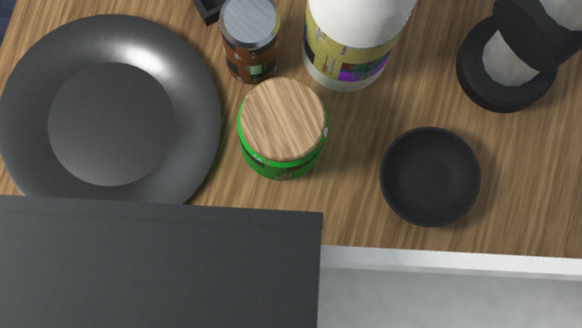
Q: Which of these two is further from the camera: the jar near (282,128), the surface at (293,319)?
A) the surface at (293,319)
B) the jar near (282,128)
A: B
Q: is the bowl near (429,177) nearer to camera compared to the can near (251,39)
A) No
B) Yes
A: A
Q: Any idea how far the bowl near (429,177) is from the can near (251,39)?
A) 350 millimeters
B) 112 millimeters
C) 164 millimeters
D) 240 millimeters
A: D
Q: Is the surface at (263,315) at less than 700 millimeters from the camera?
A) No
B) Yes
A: B
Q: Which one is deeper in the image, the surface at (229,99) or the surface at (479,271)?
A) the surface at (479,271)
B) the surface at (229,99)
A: B
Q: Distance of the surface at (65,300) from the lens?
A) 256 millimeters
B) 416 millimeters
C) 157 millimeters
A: B
